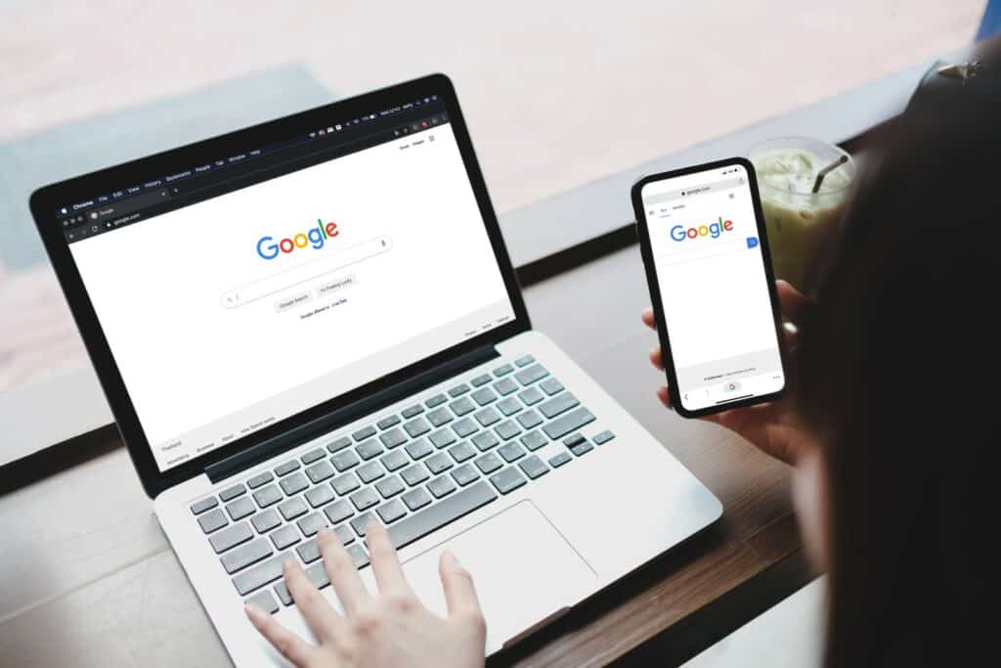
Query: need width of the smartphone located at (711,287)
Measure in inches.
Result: 3.3 in
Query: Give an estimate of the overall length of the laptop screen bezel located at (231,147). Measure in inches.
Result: 11.1 in
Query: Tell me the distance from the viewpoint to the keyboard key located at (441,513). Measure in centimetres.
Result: 89.3 cm
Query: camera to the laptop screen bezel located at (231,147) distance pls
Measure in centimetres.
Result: 90.1 cm
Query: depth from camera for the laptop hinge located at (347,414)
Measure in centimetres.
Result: 94.8 cm
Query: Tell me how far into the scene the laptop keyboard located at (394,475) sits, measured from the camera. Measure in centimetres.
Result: 91.2 cm
